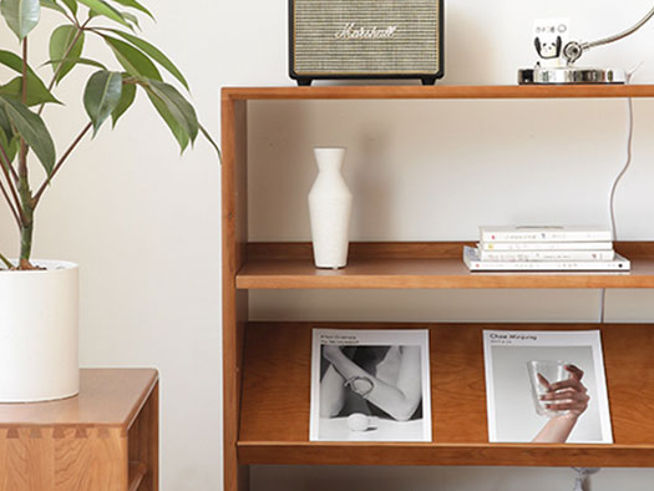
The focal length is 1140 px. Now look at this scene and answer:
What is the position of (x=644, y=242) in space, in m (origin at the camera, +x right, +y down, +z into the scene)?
(0.75, -0.01, 2.71)

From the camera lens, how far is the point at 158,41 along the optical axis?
106 inches

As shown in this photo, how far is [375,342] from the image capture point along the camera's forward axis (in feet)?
8.77

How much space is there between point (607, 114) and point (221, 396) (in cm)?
115

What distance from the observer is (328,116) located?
2.72 meters

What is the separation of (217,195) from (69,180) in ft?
1.18

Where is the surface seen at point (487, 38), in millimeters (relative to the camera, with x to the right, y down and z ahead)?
(380, -490, 2688)

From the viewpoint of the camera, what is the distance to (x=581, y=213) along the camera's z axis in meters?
2.72

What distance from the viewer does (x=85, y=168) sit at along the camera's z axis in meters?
2.74

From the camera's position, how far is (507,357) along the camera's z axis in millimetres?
2639

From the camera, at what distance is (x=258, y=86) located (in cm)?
261

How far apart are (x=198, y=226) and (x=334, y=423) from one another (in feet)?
1.92

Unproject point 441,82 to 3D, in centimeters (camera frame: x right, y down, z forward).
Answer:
(27, -39, 270)

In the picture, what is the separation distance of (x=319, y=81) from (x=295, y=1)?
30 cm

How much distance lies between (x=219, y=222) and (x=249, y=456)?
1.95ft

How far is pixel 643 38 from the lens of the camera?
2669mm

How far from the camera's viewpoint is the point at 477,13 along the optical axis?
8.81 feet

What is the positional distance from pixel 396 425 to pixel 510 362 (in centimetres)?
31
